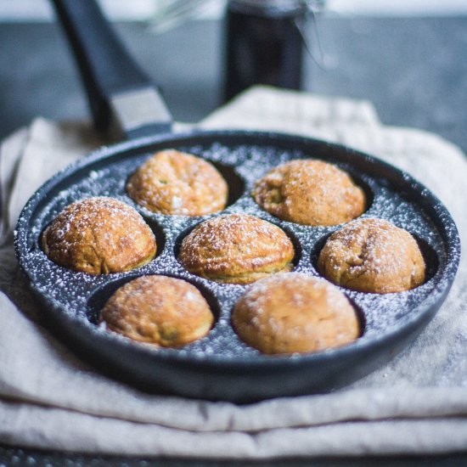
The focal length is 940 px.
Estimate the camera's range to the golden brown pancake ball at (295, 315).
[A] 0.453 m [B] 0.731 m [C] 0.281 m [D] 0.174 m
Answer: A
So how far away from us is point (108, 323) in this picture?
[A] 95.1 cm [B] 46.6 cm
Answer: B
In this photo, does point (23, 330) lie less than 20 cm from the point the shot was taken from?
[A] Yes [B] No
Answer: B
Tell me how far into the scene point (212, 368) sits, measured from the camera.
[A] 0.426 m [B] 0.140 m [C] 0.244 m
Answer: A
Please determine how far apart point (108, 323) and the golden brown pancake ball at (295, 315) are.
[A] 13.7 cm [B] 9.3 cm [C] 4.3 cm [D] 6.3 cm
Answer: B
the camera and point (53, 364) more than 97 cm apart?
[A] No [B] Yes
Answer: A
